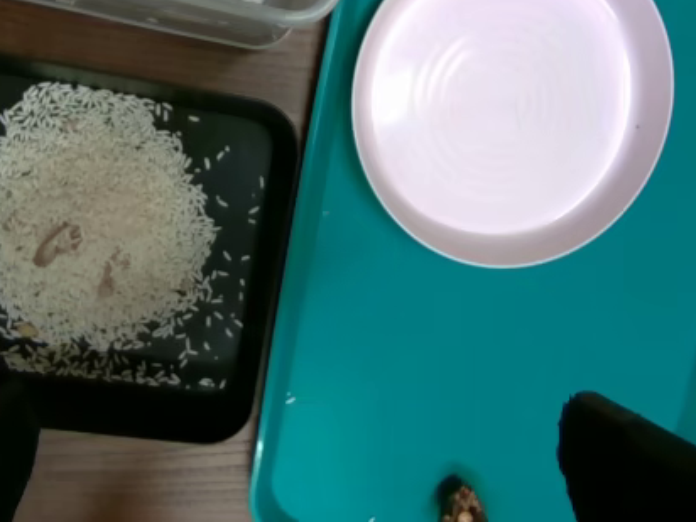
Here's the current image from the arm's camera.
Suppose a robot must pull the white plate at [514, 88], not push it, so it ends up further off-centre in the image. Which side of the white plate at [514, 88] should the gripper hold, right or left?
Right.
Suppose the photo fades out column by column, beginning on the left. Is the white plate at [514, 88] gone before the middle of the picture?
No.
